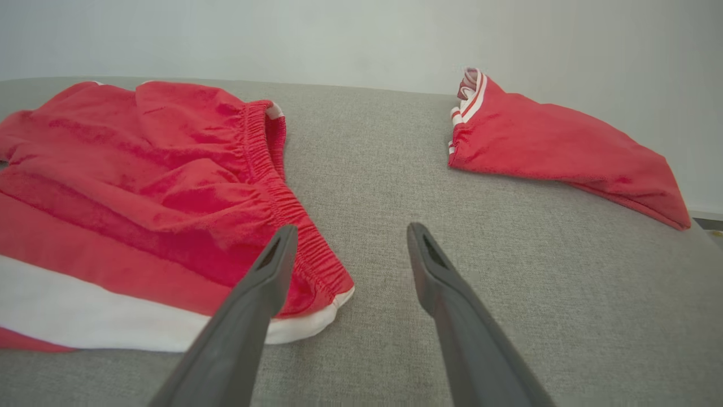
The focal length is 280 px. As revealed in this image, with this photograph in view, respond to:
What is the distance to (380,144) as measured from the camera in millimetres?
265

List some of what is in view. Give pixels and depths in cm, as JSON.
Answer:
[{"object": "garment", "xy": [142, 186], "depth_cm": 19.2}]

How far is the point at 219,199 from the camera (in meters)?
0.169

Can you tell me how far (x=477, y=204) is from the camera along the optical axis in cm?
21.4

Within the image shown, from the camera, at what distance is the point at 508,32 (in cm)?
47.2

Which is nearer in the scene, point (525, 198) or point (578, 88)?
point (525, 198)

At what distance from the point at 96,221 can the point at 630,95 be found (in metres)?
0.810

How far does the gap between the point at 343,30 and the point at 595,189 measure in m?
0.483

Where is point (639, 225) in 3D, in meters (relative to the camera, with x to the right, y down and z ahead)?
(0.225, 0.001, 0.213)

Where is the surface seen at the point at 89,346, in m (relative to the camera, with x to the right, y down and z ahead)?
(-0.144, 0.065, 0.138)

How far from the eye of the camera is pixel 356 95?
37.3 cm

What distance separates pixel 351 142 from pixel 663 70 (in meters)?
0.638

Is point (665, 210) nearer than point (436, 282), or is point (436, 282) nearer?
point (436, 282)

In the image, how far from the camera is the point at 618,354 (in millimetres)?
142

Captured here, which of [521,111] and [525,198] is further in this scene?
[521,111]

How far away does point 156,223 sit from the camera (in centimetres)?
15.6

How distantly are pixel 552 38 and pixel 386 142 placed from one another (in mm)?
446

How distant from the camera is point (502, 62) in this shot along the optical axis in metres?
0.502
